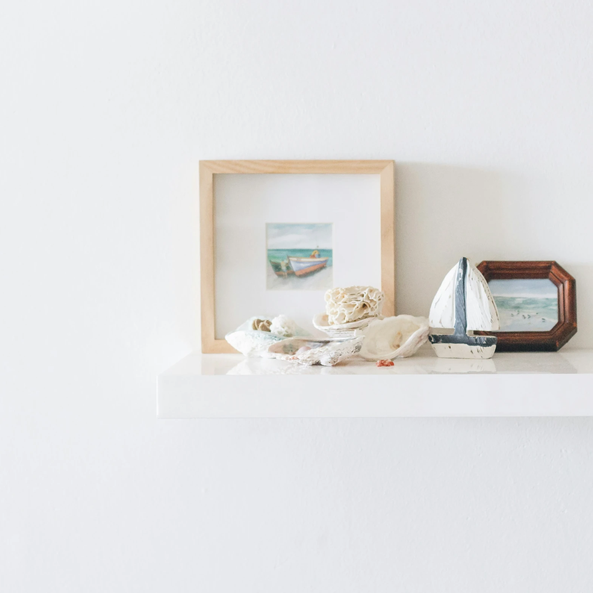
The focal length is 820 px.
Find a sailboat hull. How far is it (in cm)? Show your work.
Location: (463, 346)
Opposite edges: (431, 344), (495, 347)
Apparent size = √((495 - 431)² + (347 - 344)²) = 64 px
Actual size ≈ 6.7 cm
Depth = focal length · actual size / apparent size = 820 · 6.7 / 64 = 85.8 cm
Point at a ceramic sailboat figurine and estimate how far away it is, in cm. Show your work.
Location: (464, 315)
Opposite edges: (464, 258), (464, 357)
Apparent size = 357 - 258 = 99 px
Actual size ≈ 10.3 cm
Depth = focal length · actual size / apparent size = 820 · 10.3 / 99 = 85.3 cm
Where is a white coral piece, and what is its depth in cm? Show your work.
Location: (352, 304)
Opposite edges: (326, 308), (383, 298)
Apparent size = √((383 - 326)² + (308 - 298)²) = 58 px
Actual size ≈ 6.0 cm
Depth = focal length · actual size / apparent size = 820 · 6.0 / 58 = 84.8 cm
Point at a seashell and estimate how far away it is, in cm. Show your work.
Location: (315, 349)
Opposite edges: (267, 351), (361, 346)
Apparent size = √((361 - 267)² + (351 - 346)²) = 94 px
Actual size ≈ 9.3 cm
Depth = focal length · actual size / apparent size = 820 · 9.3 / 94 = 81.1 cm
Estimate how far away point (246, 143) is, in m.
0.93
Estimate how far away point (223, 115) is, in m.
0.93
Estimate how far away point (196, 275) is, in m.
0.93
